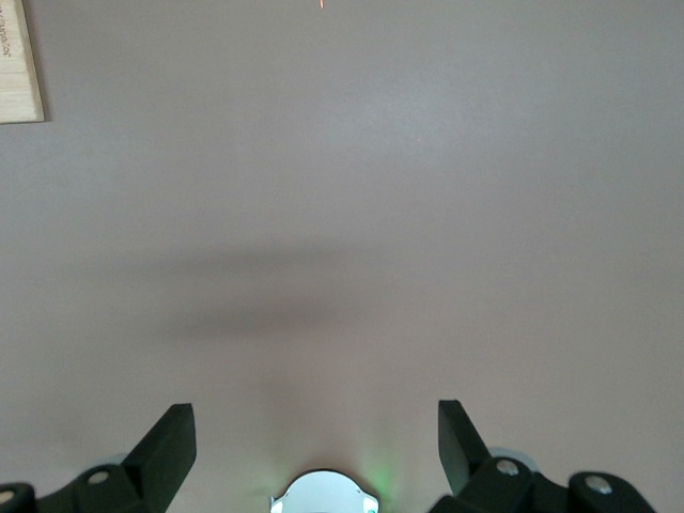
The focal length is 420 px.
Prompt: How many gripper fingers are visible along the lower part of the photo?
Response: Two gripper fingers are visible.

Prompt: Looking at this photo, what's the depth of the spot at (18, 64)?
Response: 58.5 centimeters from the camera.

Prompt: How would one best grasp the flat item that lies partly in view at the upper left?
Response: It should be gripped by its exposed edge, once the camera has moved to bring more of it into view.

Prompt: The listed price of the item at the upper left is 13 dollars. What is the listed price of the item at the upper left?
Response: 13 dollars

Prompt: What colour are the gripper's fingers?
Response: Black

